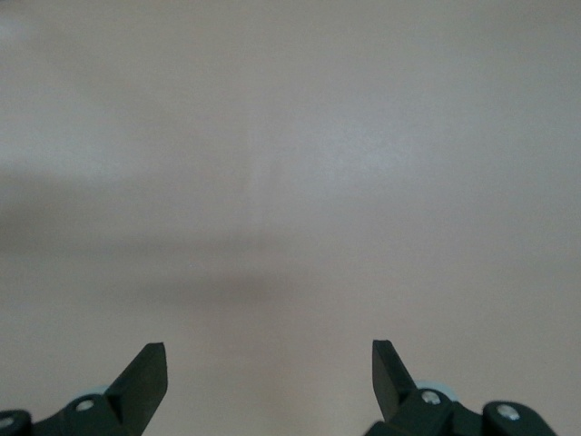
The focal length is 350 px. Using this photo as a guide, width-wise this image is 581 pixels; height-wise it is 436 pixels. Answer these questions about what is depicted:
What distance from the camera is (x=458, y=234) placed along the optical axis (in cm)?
61.3

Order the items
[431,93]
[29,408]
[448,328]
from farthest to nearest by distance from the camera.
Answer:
[29,408] → [448,328] → [431,93]

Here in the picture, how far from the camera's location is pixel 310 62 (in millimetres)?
592

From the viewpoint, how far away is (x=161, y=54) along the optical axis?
599mm

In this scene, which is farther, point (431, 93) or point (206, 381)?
point (206, 381)

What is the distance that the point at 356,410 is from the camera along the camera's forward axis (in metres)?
0.652

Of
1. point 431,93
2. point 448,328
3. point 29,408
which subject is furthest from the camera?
point 29,408

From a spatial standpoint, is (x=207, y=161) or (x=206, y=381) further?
(x=206, y=381)

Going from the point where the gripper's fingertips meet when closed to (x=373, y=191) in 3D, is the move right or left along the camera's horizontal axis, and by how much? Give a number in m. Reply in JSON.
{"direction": "right", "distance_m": 0.151}

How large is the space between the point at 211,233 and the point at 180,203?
0.254 ft

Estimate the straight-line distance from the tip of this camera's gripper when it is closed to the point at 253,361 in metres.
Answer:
0.531

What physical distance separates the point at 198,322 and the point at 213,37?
504 mm

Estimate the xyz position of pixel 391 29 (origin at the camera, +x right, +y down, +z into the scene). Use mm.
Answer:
(165, -317, 582)

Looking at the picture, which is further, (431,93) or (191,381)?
(191,381)

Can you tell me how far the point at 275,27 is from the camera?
0.588 m

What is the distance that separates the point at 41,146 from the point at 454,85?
0.729 meters

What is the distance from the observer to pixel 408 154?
60.3cm

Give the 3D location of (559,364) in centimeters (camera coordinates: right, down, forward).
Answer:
(48.3, 26.3, 63.0)

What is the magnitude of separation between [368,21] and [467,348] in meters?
0.598

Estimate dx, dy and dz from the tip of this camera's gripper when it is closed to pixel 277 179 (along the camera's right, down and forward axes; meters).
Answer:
(-0.016, -0.130, 0.451)

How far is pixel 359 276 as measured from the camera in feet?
2.056

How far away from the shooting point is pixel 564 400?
0.636 meters

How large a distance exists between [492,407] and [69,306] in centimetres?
73.6

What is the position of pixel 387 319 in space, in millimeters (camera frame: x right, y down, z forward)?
(170, 180, 633)

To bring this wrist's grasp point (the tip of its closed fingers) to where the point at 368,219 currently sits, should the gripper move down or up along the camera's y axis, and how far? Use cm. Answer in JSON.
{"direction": "up", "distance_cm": 6.0}

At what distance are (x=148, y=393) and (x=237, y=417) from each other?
618 millimetres

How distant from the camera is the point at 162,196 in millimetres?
624
